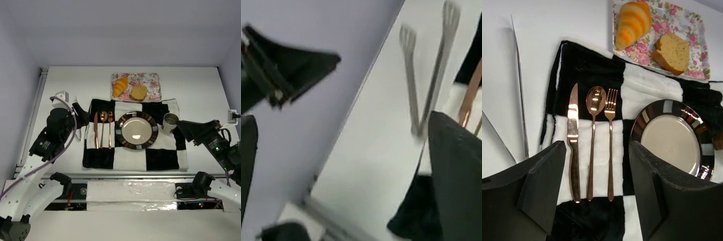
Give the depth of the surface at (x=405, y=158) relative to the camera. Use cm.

69.4

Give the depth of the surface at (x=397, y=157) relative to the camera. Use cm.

71.0

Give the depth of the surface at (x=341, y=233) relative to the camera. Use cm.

73.9

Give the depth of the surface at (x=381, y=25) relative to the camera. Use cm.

100.3

